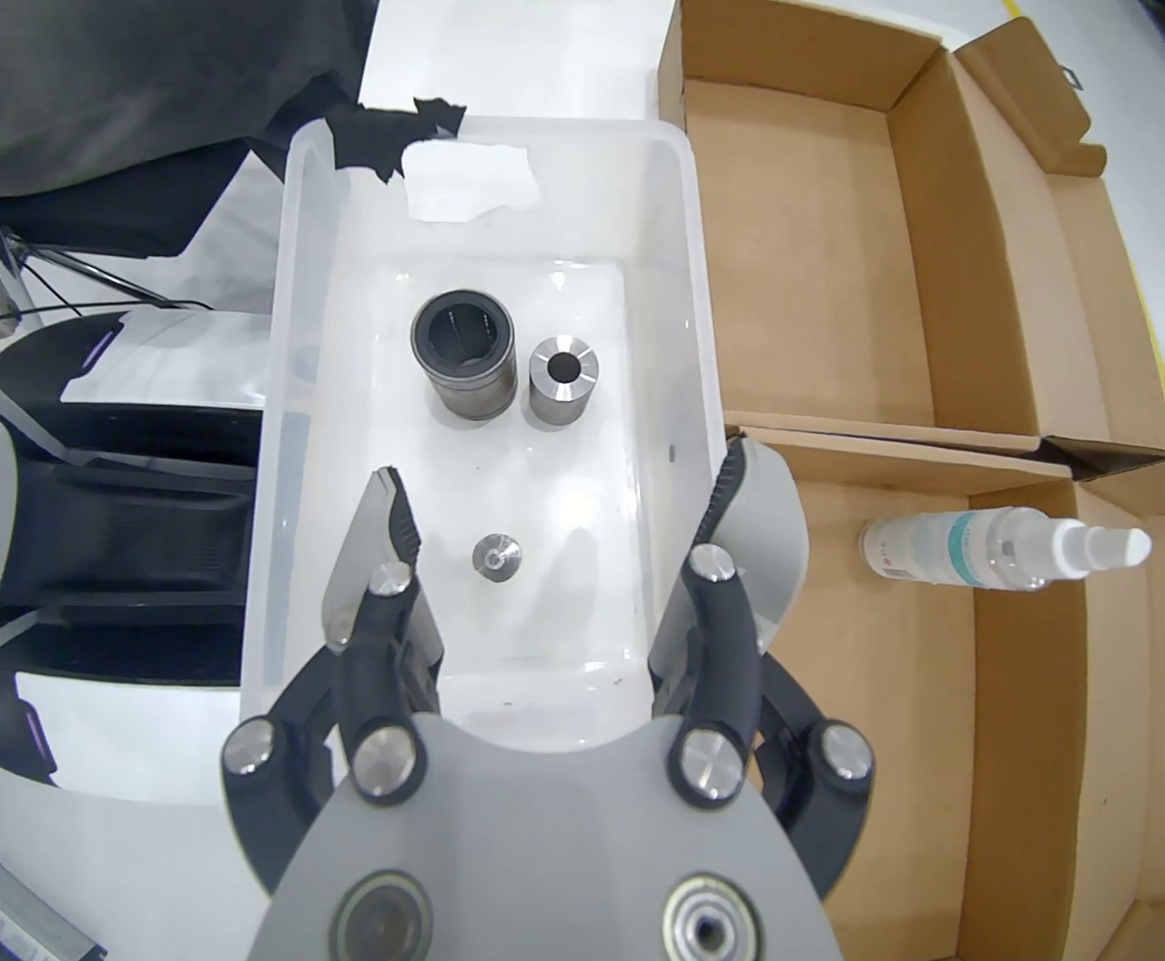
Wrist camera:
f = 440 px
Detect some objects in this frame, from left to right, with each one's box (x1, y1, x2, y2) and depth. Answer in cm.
clear plastic bin: [242, 118, 724, 750], 27.0 cm
black fabric: [326, 98, 466, 183], 20.9 cm
silver metal cylinder: [410, 290, 517, 420], 25.1 cm
silver metal cylinder: [472, 533, 522, 582], 22.8 cm
silver metal cylinder: [529, 335, 599, 426], 24.7 cm
clear spray bottle: [860, 507, 1151, 591], 18.5 cm

